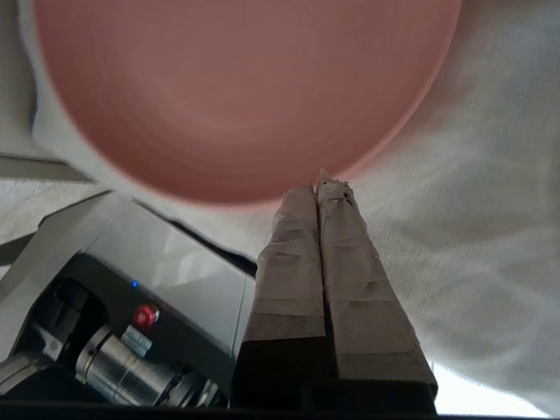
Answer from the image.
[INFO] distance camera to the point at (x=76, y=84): 0.193m
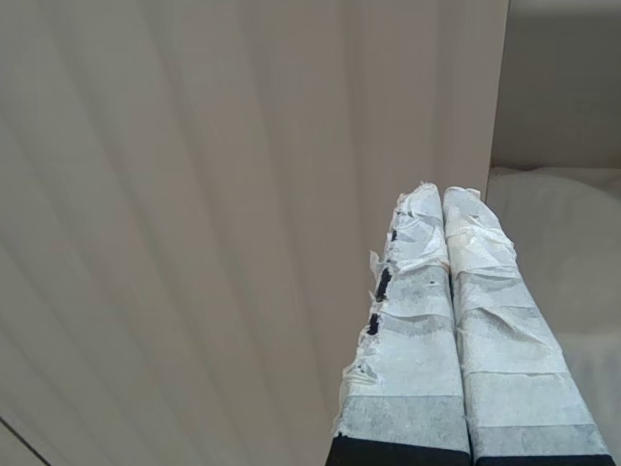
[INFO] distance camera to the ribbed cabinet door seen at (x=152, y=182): 0.333m
